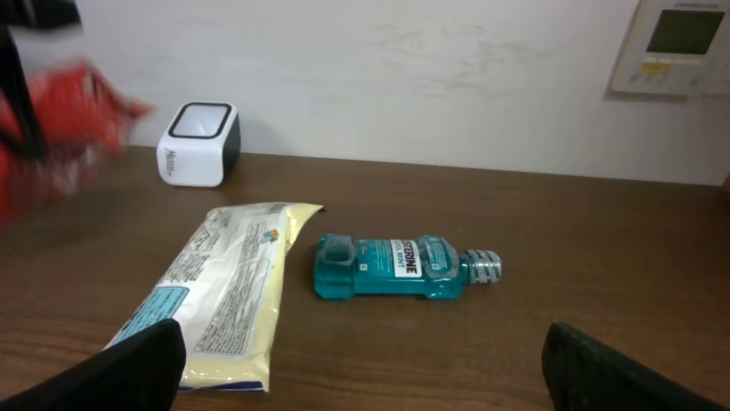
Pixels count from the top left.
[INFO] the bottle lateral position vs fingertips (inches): 2.0 to the right
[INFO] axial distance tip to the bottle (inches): 8.2
